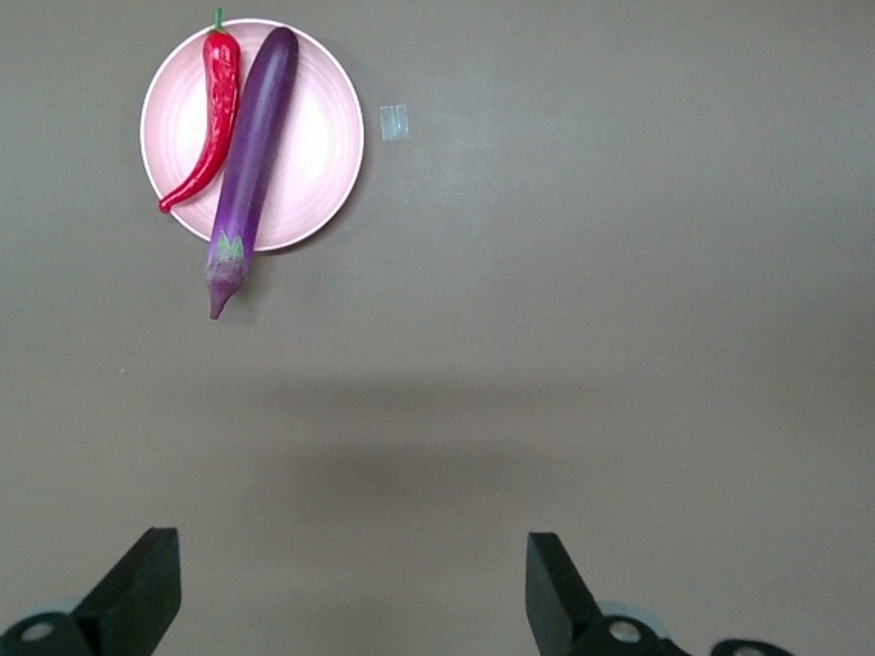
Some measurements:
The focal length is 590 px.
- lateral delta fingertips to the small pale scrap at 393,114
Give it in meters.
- Maybe 0.010 meters right.
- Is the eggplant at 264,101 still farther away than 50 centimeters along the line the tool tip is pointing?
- nope
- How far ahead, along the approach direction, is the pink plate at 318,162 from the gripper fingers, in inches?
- It's 15.2 inches.
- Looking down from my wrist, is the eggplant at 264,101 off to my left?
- yep
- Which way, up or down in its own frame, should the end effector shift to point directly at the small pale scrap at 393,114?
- It's up in the gripper's frame.
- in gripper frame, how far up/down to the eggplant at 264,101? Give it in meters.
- The up/down move of the end effector in its own frame that lines it up with the eggplant at 264,101 is 0.217 meters up.
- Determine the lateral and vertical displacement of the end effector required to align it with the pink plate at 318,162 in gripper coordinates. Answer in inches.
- Move the gripper 2.3 inches left and 6.8 inches up.
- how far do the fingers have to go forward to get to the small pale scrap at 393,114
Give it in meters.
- 0.389 meters from the fingertips.
